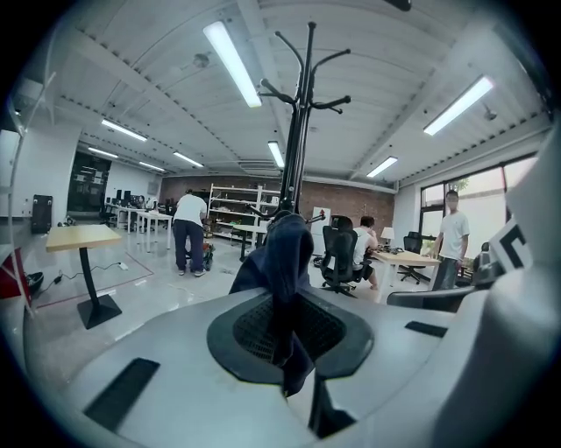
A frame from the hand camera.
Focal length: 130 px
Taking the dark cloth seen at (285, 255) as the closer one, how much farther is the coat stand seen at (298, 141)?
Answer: 0.20 m behind.
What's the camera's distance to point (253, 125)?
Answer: 2.41 m from the camera.
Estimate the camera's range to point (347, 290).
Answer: Close to 1.72 m.
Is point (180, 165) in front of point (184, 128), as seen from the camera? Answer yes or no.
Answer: no
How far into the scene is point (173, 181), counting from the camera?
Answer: 4.82 m from the camera.
